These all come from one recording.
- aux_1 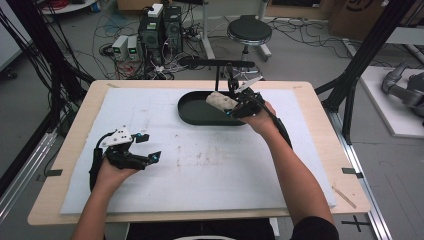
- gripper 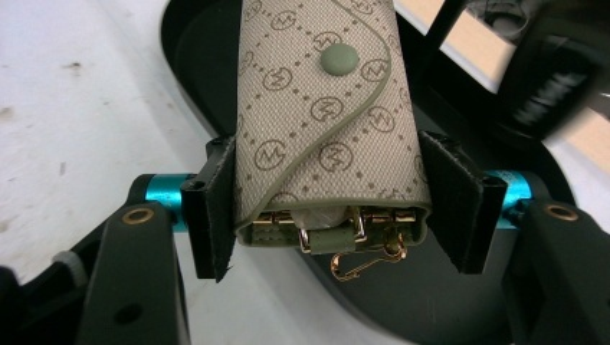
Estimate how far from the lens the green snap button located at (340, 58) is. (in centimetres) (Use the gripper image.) About 9.0cm
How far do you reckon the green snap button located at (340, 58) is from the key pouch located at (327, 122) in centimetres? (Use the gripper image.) About 2.1cm
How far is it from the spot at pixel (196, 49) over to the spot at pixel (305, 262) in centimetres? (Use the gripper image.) About 16.8cm
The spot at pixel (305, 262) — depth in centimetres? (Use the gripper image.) About 17.4cm
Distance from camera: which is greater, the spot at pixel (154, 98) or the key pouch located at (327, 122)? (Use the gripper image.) The spot at pixel (154, 98)
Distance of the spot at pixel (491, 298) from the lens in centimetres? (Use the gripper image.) About 17.4cm
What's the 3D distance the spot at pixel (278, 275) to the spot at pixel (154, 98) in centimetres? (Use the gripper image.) About 14.0cm
